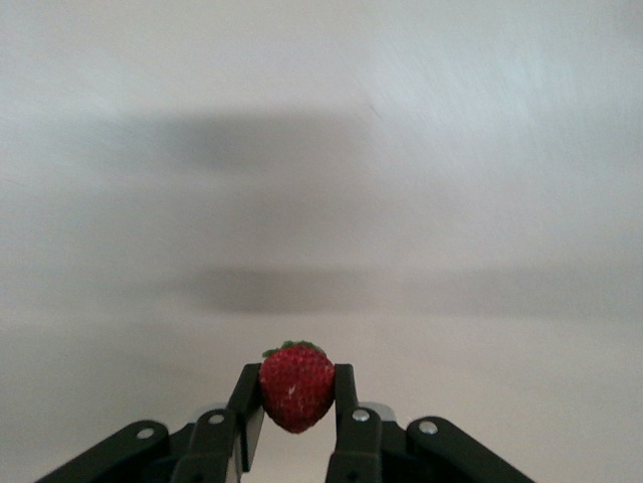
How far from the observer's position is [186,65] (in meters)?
0.221

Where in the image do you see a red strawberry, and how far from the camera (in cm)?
(296, 385), 14.2 cm

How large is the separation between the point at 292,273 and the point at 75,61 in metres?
0.180

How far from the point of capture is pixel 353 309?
0.259m

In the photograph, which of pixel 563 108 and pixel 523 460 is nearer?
pixel 563 108

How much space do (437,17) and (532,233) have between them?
13.4cm

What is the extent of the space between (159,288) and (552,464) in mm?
310

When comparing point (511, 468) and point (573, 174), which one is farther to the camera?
point (573, 174)

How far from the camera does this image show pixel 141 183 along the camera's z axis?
0.244 m

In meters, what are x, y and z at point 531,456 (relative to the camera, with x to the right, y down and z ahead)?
(0.153, 0.156, 0.282)

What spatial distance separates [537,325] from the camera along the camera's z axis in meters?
0.250

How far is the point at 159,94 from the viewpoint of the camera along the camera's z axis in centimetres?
22.7

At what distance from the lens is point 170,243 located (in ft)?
0.837

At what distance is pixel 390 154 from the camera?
0.740ft

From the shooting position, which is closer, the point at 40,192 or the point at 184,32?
the point at 184,32

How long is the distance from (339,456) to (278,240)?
0.551ft

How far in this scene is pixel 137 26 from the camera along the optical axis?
0.217 metres

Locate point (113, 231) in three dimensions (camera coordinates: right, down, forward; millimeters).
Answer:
(-140, -7, 256)
